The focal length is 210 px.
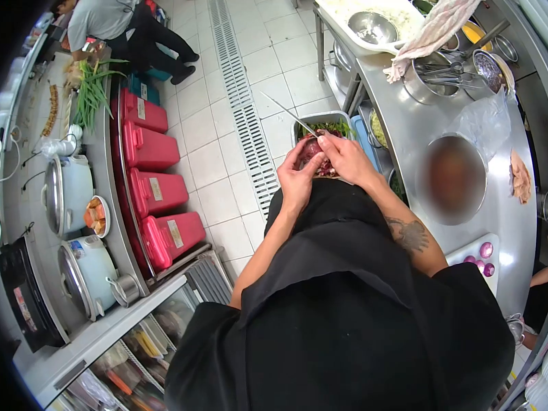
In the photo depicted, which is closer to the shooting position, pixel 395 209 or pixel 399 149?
pixel 395 209

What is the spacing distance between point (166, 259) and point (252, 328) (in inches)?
42.75

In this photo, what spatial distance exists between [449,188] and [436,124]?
0.197 meters

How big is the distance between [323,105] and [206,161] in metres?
0.955

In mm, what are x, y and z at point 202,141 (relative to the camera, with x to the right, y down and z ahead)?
(-573, -501, 1547)

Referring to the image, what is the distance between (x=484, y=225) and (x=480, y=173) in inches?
7.30

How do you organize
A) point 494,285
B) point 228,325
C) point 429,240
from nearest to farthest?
point 228,325 < point 429,240 < point 494,285

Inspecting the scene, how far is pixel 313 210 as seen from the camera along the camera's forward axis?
1.668 feet

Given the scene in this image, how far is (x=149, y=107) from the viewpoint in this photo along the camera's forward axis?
1.377 metres

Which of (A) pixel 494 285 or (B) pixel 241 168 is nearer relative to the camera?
(A) pixel 494 285

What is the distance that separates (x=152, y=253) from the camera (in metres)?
1.055

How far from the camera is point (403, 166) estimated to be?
19.58 inches

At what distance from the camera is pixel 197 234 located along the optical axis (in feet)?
4.846

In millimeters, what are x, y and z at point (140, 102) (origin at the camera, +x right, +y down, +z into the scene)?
(-1049, -774, 1241)

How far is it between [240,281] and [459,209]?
649 millimetres

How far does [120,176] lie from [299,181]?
107.4 cm

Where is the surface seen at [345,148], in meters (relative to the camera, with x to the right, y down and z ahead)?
(0.128, -0.106, 0.362)

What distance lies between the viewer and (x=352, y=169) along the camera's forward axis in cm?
35.4

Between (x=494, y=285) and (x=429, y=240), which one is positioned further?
(x=494, y=285)

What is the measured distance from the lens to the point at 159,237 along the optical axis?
3.522ft

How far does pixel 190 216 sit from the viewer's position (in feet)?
4.984

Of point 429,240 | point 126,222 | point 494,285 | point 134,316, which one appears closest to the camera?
point 429,240

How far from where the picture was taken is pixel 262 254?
0.406m
